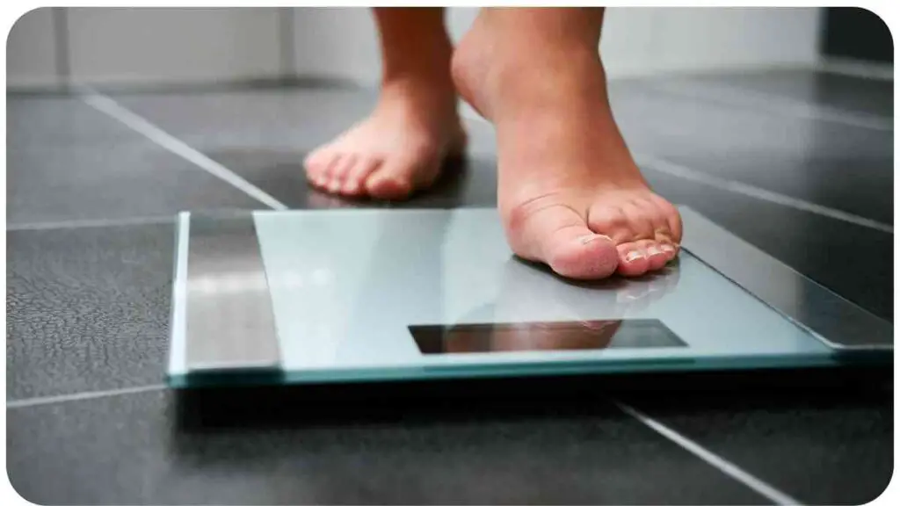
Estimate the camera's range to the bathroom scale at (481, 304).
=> 776 mm.
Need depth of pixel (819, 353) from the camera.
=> 720 mm.
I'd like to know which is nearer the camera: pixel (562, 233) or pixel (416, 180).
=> Pixel (562, 233).
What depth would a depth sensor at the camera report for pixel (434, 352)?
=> 719 mm.
